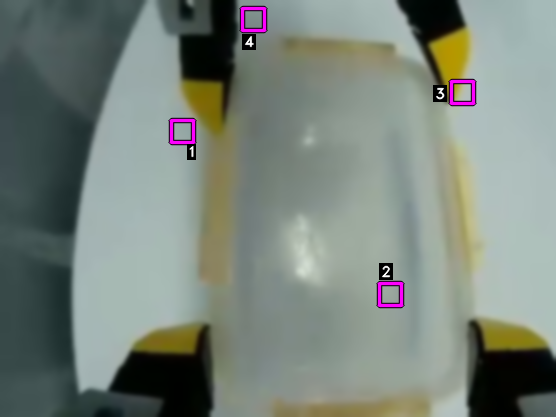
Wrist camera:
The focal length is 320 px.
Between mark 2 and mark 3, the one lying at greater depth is mark 3.
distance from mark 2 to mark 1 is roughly 177mm
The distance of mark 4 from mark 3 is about 196mm.
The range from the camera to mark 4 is 254mm.
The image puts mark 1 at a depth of 225mm.
